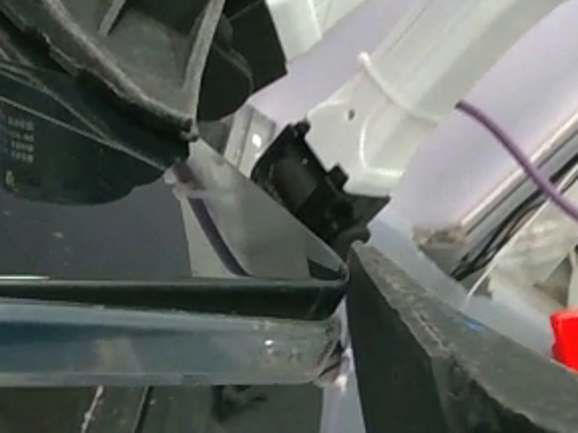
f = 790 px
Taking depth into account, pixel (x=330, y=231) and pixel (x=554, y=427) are 468 mm apart.
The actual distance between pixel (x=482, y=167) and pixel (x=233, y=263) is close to 763 mm.
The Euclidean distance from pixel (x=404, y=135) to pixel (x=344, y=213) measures 67 mm.
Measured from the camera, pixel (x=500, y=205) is 865 mm away.
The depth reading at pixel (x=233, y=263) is 136 mm.
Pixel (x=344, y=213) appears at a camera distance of 529 mm.
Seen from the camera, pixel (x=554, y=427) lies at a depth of 65 mm.
